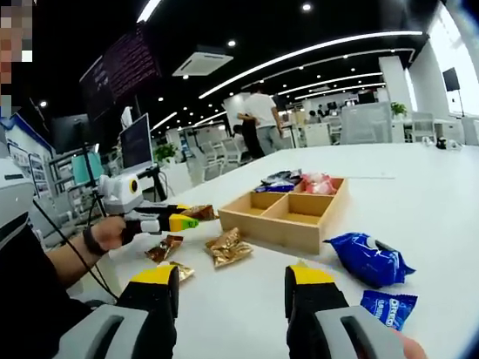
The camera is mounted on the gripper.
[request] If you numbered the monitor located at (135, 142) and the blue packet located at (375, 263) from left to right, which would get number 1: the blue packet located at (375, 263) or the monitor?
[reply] The monitor
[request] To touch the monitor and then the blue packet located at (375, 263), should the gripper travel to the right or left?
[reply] Right
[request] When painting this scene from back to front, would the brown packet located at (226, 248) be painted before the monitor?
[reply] No
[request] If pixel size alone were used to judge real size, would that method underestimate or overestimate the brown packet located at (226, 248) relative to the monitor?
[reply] Overestimate
